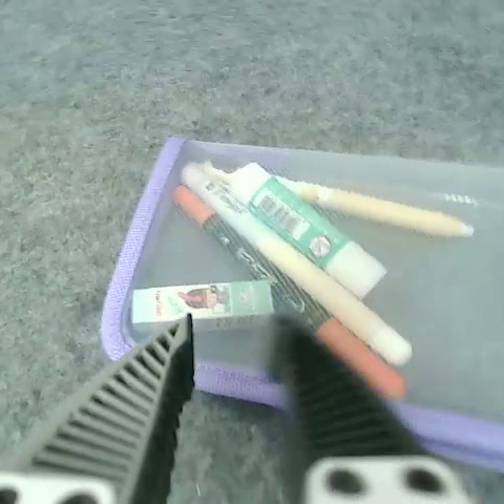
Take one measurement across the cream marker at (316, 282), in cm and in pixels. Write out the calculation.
Real span ≈ 14.9 cm
Edge pixels: (184, 168), (407, 360)
Span in pixels = √((407 - 184)² + (360 - 168)²) = 294 px
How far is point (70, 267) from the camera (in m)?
0.235
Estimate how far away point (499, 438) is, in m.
0.177
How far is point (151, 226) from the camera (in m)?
0.241
